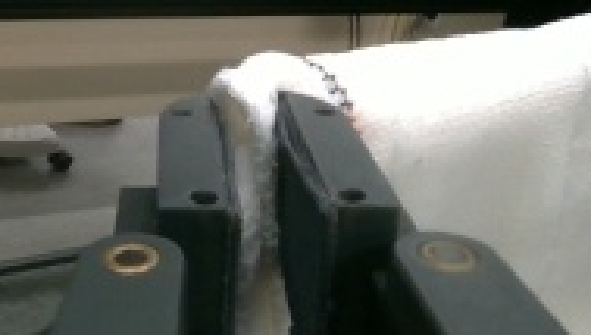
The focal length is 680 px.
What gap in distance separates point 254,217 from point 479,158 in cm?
7.2

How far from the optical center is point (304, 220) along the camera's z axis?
0.08m

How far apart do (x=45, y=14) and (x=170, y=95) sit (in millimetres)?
594

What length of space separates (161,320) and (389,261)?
2.6 cm

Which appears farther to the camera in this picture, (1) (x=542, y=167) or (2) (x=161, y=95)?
(2) (x=161, y=95)

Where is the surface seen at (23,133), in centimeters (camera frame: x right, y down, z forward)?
(-72.4, -8.9, 172.4)

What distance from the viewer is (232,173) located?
0.314 feet

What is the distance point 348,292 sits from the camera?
0.08 m

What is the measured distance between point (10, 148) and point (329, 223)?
1.78 metres

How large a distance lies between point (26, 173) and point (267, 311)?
180.1 centimetres

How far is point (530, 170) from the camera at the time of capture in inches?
6.45

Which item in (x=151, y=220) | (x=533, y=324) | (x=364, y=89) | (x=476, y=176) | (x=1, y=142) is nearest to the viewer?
(x=533, y=324)

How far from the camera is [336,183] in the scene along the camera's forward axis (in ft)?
0.27

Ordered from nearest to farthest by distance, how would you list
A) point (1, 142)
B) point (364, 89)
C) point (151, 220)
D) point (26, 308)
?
point (151, 220) < point (364, 89) < point (26, 308) < point (1, 142)

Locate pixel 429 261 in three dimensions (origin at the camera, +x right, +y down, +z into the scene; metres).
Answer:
(0.013, 0.009, 0.073)

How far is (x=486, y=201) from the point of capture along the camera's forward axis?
158mm

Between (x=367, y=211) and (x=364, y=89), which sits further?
(x=364, y=89)

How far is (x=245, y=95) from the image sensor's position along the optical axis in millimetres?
100

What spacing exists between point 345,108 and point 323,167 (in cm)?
3.6

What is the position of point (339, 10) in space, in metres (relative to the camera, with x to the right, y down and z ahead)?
(0.072, -0.270, 1.182)

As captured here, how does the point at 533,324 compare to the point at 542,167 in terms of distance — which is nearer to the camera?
the point at 533,324

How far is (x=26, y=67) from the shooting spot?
4.220ft

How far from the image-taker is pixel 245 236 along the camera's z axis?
95 mm
